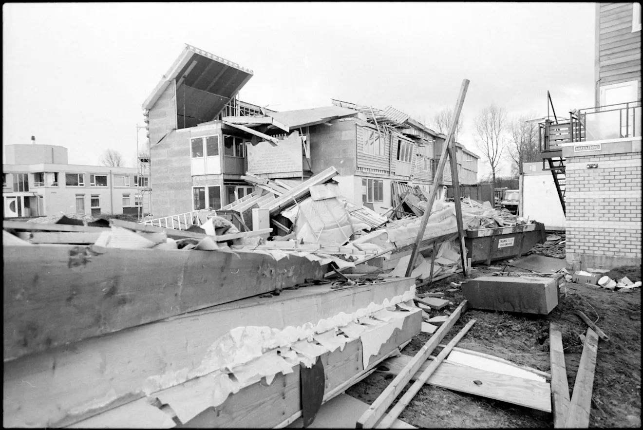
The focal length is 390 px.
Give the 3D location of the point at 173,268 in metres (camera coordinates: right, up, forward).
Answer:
(-1.09, -0.39, 2.85)

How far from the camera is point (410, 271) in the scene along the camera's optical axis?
804 centimetres

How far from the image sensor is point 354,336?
4.40 m

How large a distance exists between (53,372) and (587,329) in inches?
291

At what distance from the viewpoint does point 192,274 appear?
9.90ft

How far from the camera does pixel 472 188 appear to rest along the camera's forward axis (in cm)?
3416

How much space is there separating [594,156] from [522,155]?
110 ft

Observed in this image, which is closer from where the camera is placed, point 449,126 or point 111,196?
point 449,126

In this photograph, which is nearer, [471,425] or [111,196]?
[471,425]

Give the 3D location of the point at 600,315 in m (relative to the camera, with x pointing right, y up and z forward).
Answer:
(5.18, -1.87, 7.23)

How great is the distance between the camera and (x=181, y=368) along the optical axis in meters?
2.81

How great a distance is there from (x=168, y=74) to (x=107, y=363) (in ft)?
67.0

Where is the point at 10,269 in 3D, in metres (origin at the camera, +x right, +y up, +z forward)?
(-1.60, -0.28, 2.01)

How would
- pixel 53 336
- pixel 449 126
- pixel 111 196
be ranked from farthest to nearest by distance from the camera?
pixel 111 196, pixel 449 126, pixel 53 336

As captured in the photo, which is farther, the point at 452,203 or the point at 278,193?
the point at 278,193

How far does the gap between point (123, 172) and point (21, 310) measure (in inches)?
1915

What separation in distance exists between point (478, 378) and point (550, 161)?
477 inches

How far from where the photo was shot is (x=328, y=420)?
3869 mm

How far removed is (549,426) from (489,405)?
0.61 metres

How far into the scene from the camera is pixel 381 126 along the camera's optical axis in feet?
71.5

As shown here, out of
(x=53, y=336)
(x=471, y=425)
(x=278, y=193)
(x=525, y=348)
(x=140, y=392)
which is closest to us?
(x=53, y=336)

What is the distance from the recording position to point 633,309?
773 centimetres

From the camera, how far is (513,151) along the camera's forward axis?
1736 inches
